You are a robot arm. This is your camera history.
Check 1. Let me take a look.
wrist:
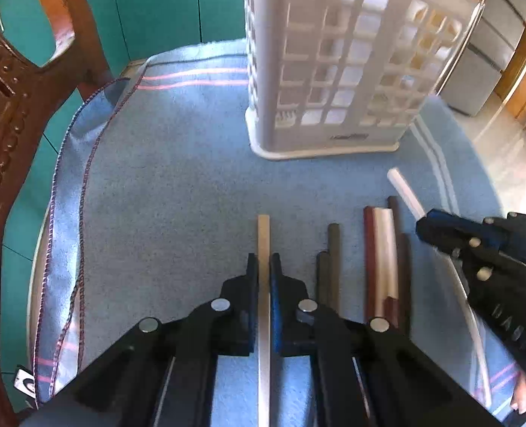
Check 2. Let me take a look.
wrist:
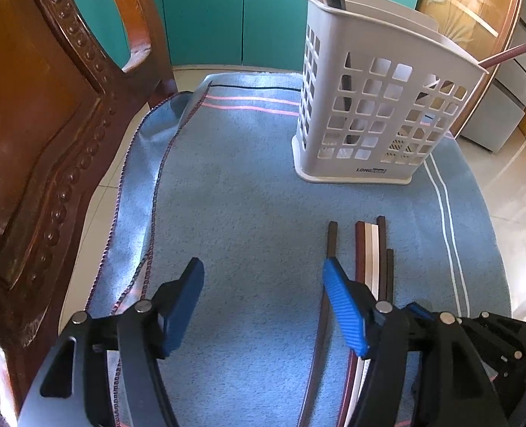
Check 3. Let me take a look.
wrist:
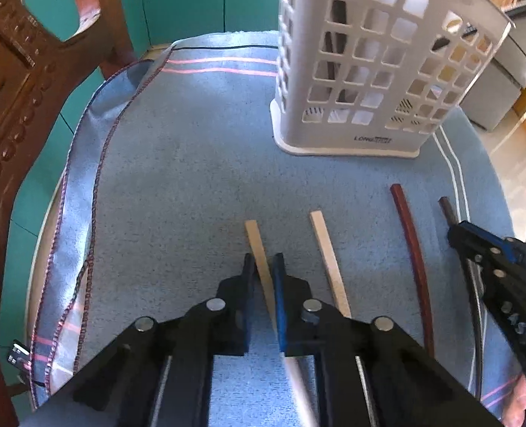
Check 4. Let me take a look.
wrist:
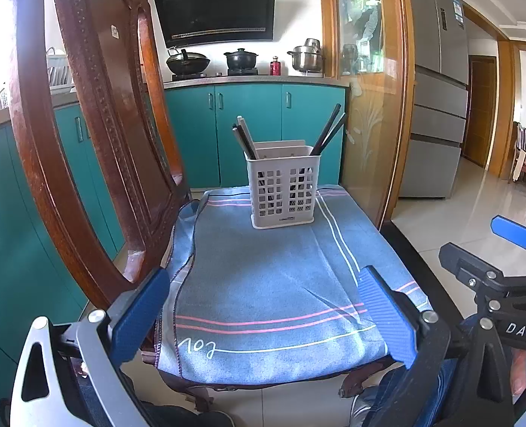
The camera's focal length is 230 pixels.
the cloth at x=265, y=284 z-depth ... 35.4 centimeters
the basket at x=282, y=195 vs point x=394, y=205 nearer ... the basket at x=282, y=195
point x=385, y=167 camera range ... 98.3 centimeters
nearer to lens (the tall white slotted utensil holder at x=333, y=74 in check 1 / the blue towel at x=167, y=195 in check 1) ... the tall white slotted utensil holder
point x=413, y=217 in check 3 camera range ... 14.4 centimeters
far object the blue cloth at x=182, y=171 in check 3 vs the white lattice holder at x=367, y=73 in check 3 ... the blue cloth
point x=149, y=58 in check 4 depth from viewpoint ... 36.6 centimeters
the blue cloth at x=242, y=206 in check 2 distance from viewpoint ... 19.2 centimeters
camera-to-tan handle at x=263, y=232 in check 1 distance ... 13.6 centimeters
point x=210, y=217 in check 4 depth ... 51.0 centimeters
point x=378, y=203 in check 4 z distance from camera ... 107.0 centimeters
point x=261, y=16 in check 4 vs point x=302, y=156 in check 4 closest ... point x=302, y=156 in check 4
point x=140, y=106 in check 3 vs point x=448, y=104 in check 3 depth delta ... 4.1 centimeters
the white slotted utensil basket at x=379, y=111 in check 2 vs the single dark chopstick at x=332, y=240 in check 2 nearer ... the white slotted utensil basket
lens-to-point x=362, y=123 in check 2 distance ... 15.3 centimeters
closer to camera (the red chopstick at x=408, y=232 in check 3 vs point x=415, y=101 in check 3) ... point x=415, y=101 in check 3
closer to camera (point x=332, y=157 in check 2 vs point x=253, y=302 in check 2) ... point x=253, y=302 in check 2
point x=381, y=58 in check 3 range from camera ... 8.7 centimeters
